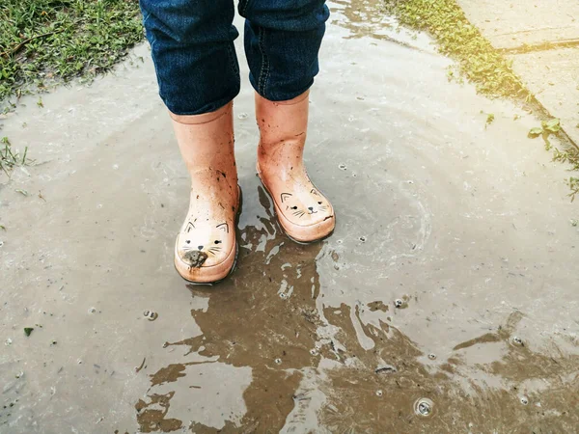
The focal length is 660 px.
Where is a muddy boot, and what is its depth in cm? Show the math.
Position in the image: (207, 197)
Edges: (207, 282), (209, 114)
Size in pixels = sqrt((209 - 207)^2 + (282 - 114)^2) = 168 px
True size: about 23.3 cm
Depth = focal length * true size / size in pixels = 660 * 23.3 / 168 = 91.5 cm
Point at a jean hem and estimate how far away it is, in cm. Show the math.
Position in the image: (201, 109)
Edges: (167, 109), (238, 94)
Size in pixels = sqrt((238 - 167)^2 + (109 - 94)^2) = 73 px
True size: about 9.5 cm
Depth = focal length * true size / size in pixels = 660 * 9.5 / 73 = 85.9 cm
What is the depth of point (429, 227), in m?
0.979
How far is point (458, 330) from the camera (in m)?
0.863
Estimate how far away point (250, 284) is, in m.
0.912
